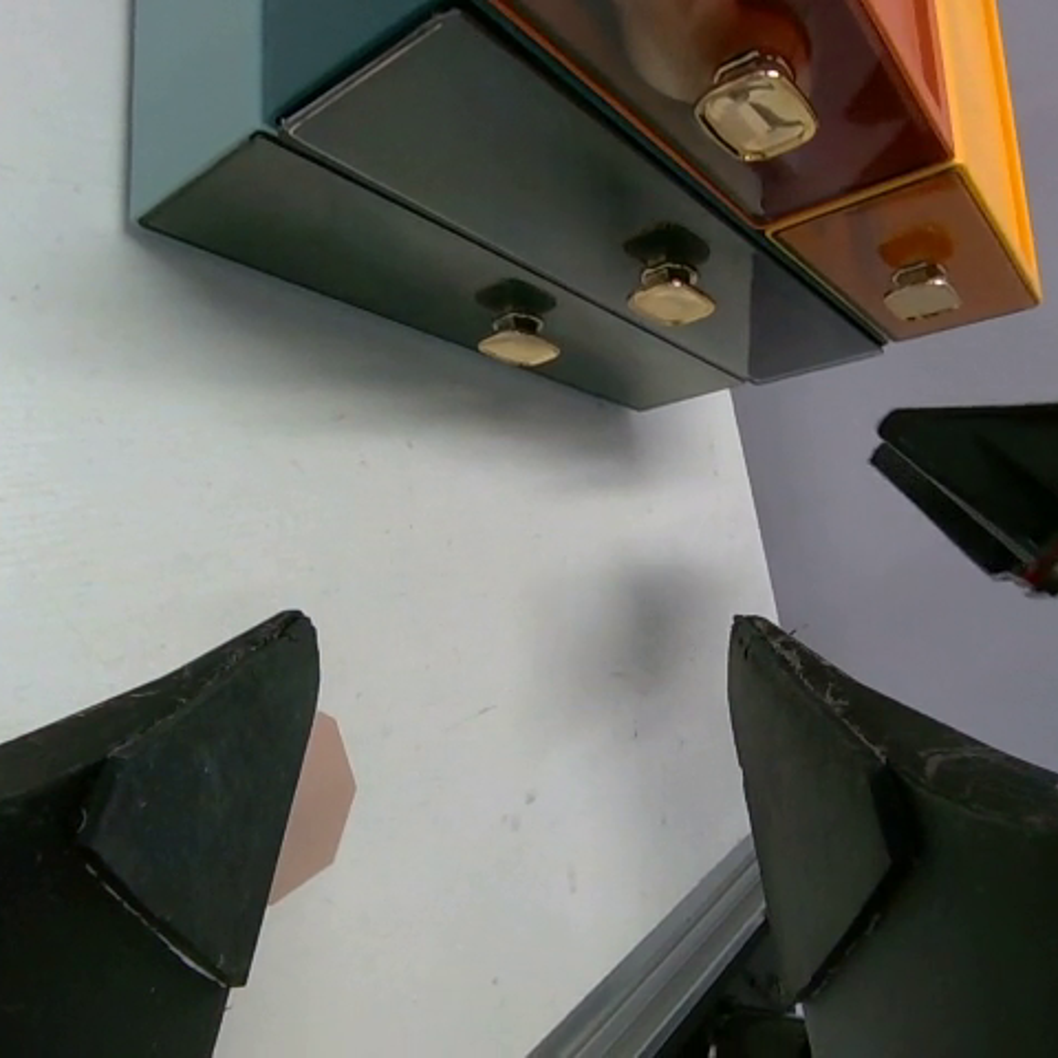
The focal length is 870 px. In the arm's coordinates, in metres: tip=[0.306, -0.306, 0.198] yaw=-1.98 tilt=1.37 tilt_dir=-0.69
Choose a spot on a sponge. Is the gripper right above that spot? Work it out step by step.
Sponge: pixel (314, 805)
Going straight down, the gripper lands at: (33, 715)
Gap right in the picture ≈ 0.083 m
Gap up in the picture ≈ -0.023 m
Picture right, in the arm's axes = (cos(yaw), sin(yaw)) = (cos(-1.98), sin(-1.98)) = (-0.398, -0.917)
Picture up, in the arm's axes = (-sin(yaw), cos(yaw)) = (0.917, -0.398)
Move = gap right · picture right + gap up · picture up = 0.083 · (-0.398, -0.917) + (-0.023) · (0.917, -0.398) = (-0.054, -0.067) m
Target = tip + move = (0.306, -0.306) + (-0.054, -0.067) = (0.252, -0.373) m
Length of the move = √((-0.054)² + (-0.067)²) = 0.086 m
Lined up (within 0.02 m)? 0.086 ≥ 0.02, so no
